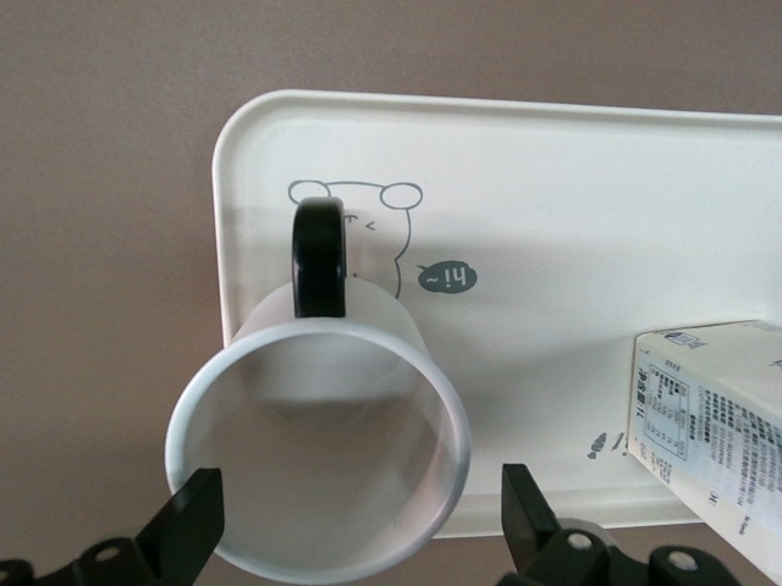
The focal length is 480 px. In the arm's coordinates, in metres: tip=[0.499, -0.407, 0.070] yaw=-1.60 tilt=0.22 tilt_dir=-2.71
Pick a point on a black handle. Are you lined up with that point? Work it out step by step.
Black handle: pixel (321, 242)
Where the gripper would land: (358, 379)
Error right in the image ≈ -0.010 m
Error up in the image ≈ 0.082 m
Image right, in the arm's axes = (cos(yaw), sin(yaw)) = (cos(-1.60), sin(-1.60)) = (-0.029, -1.000)
Image up, in the arm's axes = (-sin(yaw), cos(yaw)) = (1.000, -0.029)
Move = error right × image right + error up × image up = -0.010 × (-0.029, -1.000) + 0.082 × (1.000, -0.029) = (0.082, 0.008) m
New position = tip + move = (0.499, -0.407) + (0.082, 0.008) = (0.581, -0.399) m
Distance to move = √(0.082² + 0.008²) = 0.082 m
Lined up (within 0.02 m)? 0.082 ≥ 0.02, so no
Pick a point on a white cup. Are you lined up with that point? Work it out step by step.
White cup: pixel (321, 454)
Where the gripper would land: (358, 379)
Error right in the image ≈ -0.019 m
Error up in the image ≈ -0.025 m
Image right, in the arm's axes = (cos(yaw), sin(yaw)) = (cos(-1.60), sin(-1.60)) = (-0.029, -1.000)
Image up, in the arm's axes = (-sin(yaw), cos(yaw)) = (1.000, -0.029)
Move = error right × image right + error up × image up = -0.019 × (-0.029, -1.000) + (-0.025) × (1.000, -0.029) = (-0.024, 0.020) m
New position = tip + move = (0.499, -0.407) + (-0.024, 0.020) = (0.475, -0.387) m
Distance to move = √((-0.024)² + 0.020²) = 0.031 m
Lined up (within 0.02 m)? 0.031 ≥ 0.02, so no
